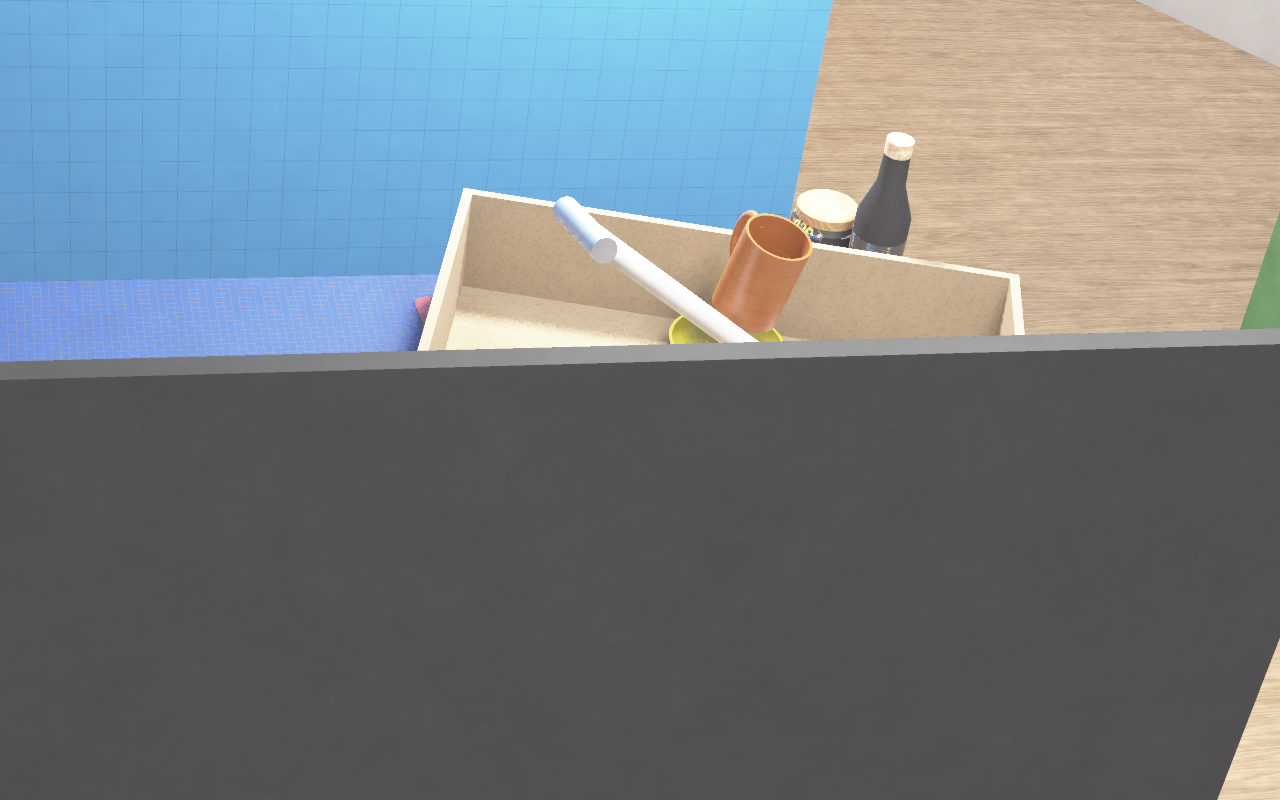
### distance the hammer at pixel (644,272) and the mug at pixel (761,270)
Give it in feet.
About 0.4 feet

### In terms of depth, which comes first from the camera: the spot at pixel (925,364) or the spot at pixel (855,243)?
The spot at pixel (925,364)

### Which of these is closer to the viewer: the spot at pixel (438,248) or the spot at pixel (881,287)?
The spot at pixel (881,287)

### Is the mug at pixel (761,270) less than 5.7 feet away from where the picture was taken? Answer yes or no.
No

